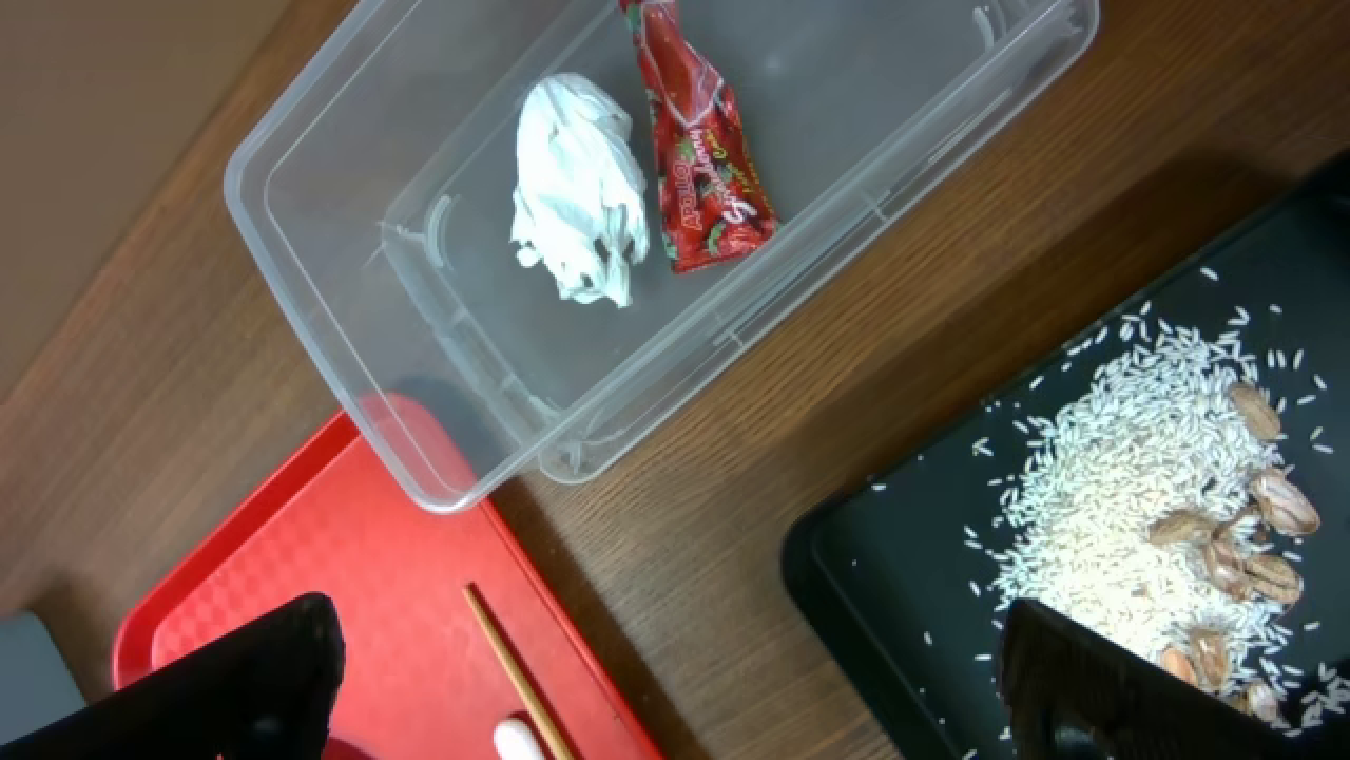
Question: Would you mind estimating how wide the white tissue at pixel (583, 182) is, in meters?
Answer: 0.059

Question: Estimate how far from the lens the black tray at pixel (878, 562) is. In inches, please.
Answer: 12.0

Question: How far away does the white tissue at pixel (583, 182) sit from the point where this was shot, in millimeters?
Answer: 315

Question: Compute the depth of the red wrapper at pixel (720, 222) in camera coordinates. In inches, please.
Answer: 11.9

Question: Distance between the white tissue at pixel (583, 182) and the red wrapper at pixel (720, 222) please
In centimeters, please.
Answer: 6.7

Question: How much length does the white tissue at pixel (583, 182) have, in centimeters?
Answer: 10.0

